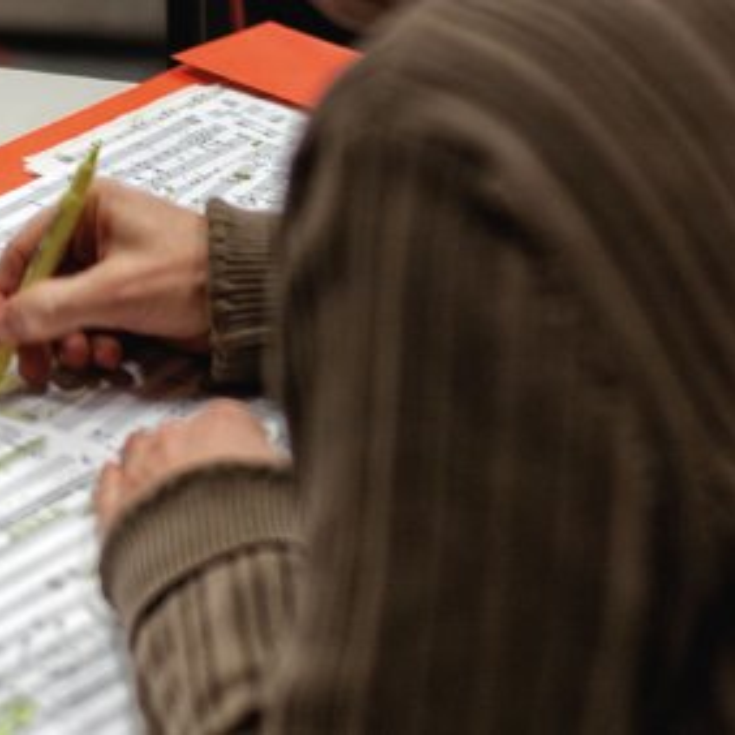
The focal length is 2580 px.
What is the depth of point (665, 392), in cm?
84.9
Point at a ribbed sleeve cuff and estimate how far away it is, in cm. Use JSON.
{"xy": [194, 530], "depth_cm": 104.6}
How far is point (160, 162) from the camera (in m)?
1.459
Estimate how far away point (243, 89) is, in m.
1.564
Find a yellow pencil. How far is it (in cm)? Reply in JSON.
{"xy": [48, 259], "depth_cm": 127.5}
